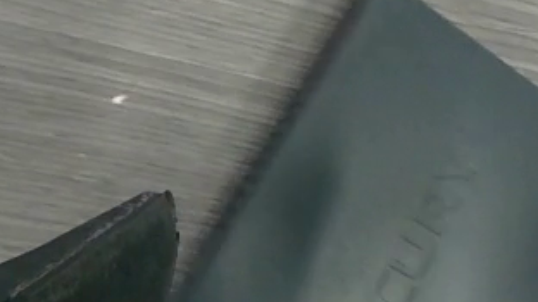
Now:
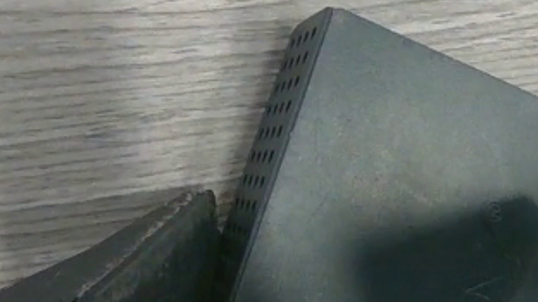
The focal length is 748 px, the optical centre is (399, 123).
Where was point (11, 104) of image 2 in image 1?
[297, 26]
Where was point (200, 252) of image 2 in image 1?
on the gripper
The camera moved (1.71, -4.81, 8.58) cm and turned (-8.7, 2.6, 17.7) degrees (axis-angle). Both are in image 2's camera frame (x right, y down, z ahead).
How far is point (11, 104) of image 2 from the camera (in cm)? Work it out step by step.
In image 1: (297, 26)
Lens distortion: small
With the camera's turn undone = (297, 26) rotated by (8.7, -2.6, -17.7) degrees = (216, -49)
Parallax in x = 216 − 11 = 205 px
Pixels from centre = 216 − 399 = -183 px
Depth = (focal length × move right − pixels from centre × move ahead) / parallax = (748 × 1.71 − (-183) × 8.58) / 205 = (1279.08 − (-1570.14)) / 205 = 2849.22 / 205 = 13.9 cm
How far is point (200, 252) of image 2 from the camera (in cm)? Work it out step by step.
In image 1: it moves with the camera, so can't triangulate
Depth ≈ 13.4 cm
